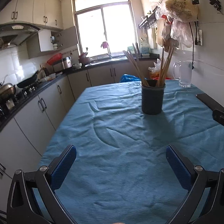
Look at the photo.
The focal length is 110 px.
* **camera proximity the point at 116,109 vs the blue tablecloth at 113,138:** The blue tablecloth at 113,138
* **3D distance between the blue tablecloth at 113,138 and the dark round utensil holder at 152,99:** 0.164m
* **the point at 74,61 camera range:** 1.871m
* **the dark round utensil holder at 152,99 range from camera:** 0.307m
